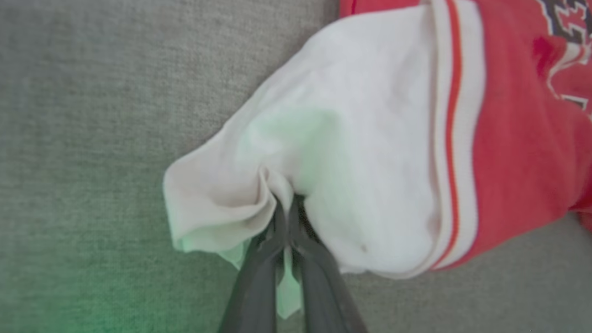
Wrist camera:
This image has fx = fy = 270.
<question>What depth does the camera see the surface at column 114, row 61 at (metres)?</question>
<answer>Approx. 0.076 metres.</answer>
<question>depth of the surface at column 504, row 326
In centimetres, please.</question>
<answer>Approx. 12.8 centimetres.</answer>
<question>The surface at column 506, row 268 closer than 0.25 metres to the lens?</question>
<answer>Yes.</answer>
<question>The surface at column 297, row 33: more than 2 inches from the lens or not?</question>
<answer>Yes.</answer>
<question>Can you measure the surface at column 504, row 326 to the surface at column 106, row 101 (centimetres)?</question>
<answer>Approx. 19.3 centimetres.</answer>
